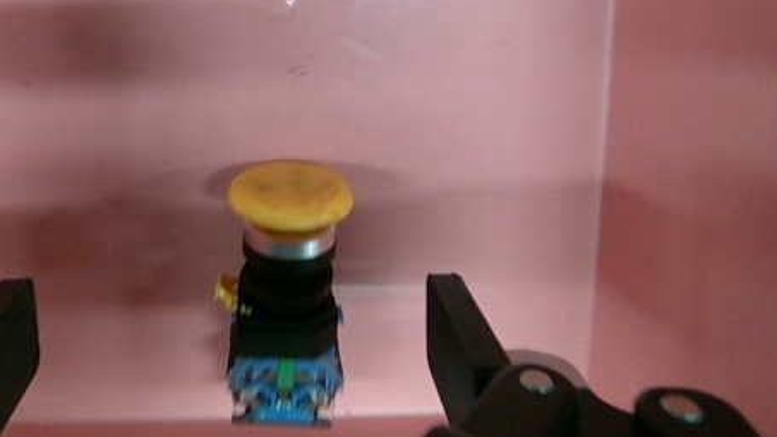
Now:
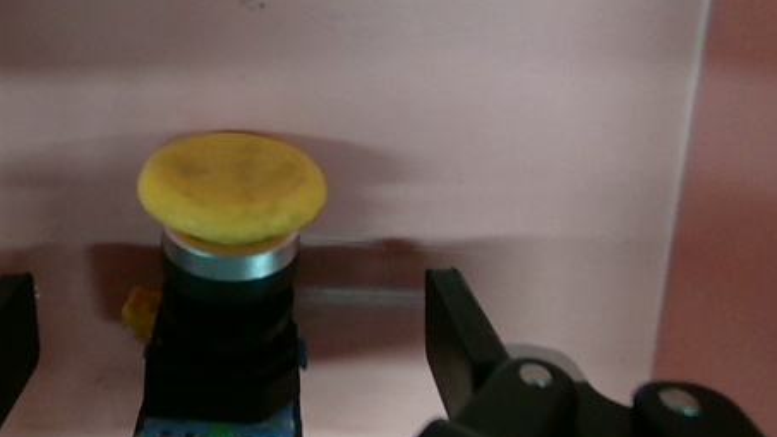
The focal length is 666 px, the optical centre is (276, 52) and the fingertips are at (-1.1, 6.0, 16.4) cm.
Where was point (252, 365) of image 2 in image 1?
[306, 319]
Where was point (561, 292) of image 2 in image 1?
[522, 271]
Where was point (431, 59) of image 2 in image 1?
[418, 93]
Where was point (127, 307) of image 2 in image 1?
[217, 285]
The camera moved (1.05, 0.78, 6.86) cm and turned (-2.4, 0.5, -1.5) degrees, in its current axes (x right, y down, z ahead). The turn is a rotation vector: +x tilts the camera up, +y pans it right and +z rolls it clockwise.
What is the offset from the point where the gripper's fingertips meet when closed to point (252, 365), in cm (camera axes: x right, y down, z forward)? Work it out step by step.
In image 1: (306, 319)
Lens distortion: small
Without the rotation = (306, 319) rotated by (2.4, -0.5, 1.5) degrees = (293, 288)
Shift in y = 288 - 365 = -77 px
Pixels from centre = 288 - 52 = 236 px
Depth = (focal length * move down - pixels from centre * move ahead) / shift = (666 * 0.78 - 236 * 6.86) / (-77) = (519.48 - 1618.96) / (-77) = -1099.48 / (-77) = 14.3 cm
Right of the camera = (x - centre x) * depth / focal length = (252 - 276) * 14.3 / 666 = -0.5 cm
Down from the camera = (y - centre y) * depth / focal length = (365 - 52) * 14.3 / 666 = 6.7 cm
From the fingertips = (right, down, depth) - fingertips = (-0.5, 6.7, 14.3) - (-1.1, 6.0, 16.4) = (0.6, 0.7, -2.1) cm
Between the fingers? yes
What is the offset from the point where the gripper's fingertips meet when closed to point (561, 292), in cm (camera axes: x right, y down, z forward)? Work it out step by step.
In image 1: (522, 271)
Lens distortion: small
Without the rotation = (522, 271) rotated by (2.4, -0.5, 1.5) degrees = (507, 246)
Shift in x = 507 - 561 = -54 px
Pixels from centre = 507 - 276 = 231 px
Depth = (focal length * move right - pixels from centre * move ahead) / shift = (666 * 1.05 - 231 * 6.86) / (-54) = (699.3 - 1584.66) / (-54) = -885.36 / (-54) = 16.4 cm
Right of the camera = (x - centre x) * depth / focal length = (561 - 276) * 16.4 / 666 = 7.0 cm
Down from the camera = (y - centre y) * depth / focal length = (292 - 52) * 16.4 / 666 = 5.9 cm
From the fingertips = (right, down, depth) - fingertips = (7.0, 5.9, 16.4) - (-1.1, 6.0, 16.4) = (8.1, -0.1, 0.0) cm
Between the fingers? no
